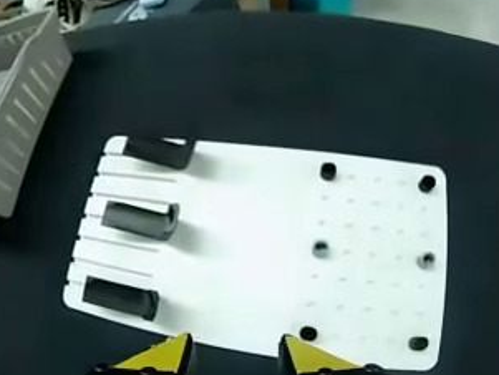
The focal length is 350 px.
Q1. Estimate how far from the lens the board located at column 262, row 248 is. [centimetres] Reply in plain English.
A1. The distance from the camera to the board located at column 262, row 248 is 25.5 cm.

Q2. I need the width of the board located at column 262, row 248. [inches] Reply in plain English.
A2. Side to side, the width of the board located at column 262, row 248 is about 6.3 in.

